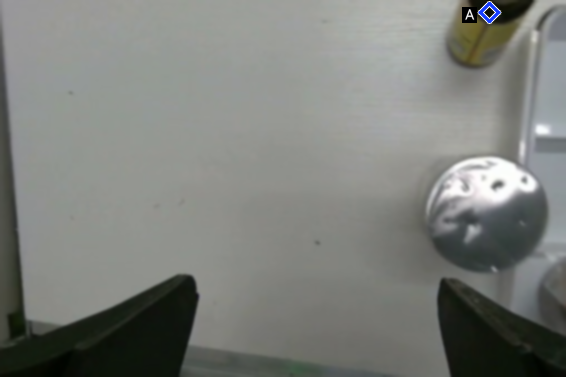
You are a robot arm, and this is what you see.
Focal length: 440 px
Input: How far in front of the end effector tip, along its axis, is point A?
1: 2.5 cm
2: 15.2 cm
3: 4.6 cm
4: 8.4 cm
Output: 2: 15.2 cm
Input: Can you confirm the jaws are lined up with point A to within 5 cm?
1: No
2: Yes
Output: 1: No
